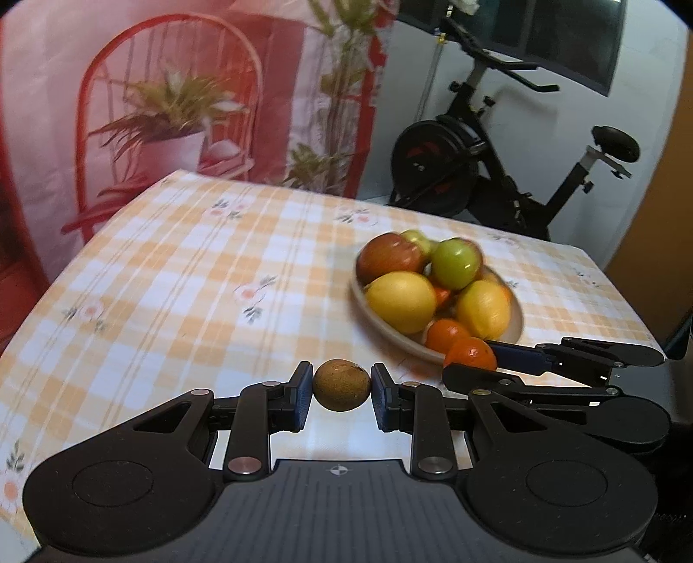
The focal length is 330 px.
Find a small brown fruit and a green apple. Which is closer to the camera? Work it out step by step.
Small brown fruit: pixel (340, 382), depth ≈ 13.9 cm
Green apple: pixel (455, 260), depth ≈ 28.8 cm
Compare the depths: 13.9 < 28.8
Closer to the camera: small brown fruit
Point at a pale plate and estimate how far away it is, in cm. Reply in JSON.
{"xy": [412, 344], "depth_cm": 26.1}
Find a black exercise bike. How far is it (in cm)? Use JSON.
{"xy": [436, 155], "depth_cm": 130.7}
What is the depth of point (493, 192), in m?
1.201
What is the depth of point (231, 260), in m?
0.348
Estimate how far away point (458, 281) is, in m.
0.293
